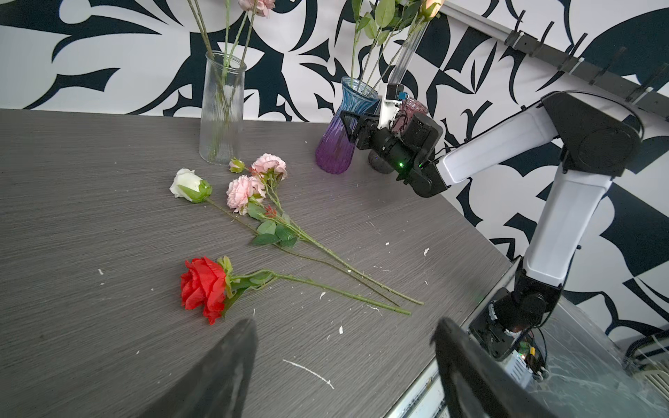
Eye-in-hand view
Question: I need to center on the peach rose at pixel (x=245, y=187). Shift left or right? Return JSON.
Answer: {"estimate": "left"}

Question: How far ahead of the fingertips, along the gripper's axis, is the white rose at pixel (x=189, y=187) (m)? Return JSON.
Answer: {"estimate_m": 0.319}

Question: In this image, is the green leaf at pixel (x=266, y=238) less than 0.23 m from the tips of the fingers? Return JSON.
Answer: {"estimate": false}

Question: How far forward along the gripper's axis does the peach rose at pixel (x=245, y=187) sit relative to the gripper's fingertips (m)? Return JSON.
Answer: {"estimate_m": 0.342}

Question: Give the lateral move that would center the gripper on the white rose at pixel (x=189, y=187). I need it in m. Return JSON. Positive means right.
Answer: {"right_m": -0.267}

